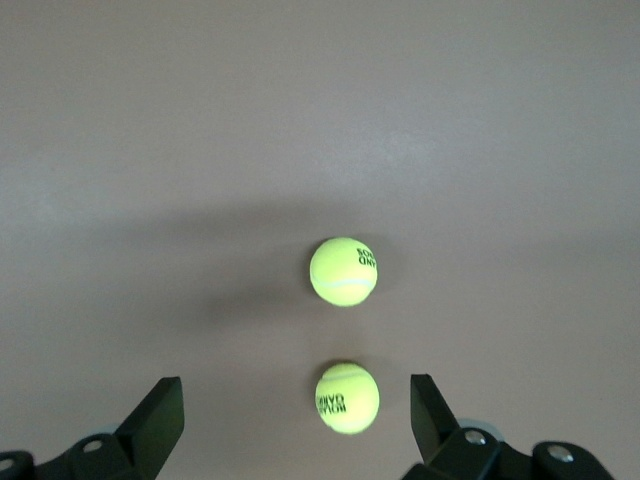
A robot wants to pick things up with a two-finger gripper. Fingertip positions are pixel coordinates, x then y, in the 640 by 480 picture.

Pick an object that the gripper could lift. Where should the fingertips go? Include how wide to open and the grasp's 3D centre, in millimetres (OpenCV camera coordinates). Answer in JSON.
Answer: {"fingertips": [[302, 282], [384, 256]], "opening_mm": 88, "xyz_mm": [21, 29, 399]}

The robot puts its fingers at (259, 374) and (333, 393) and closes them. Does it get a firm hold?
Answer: No

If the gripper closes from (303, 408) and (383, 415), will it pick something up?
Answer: Yes

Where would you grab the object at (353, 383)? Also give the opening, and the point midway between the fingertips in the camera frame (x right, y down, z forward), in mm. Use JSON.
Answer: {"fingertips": [[305, 400], [386, 388]], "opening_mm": 87, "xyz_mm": [25, 164, 415]}

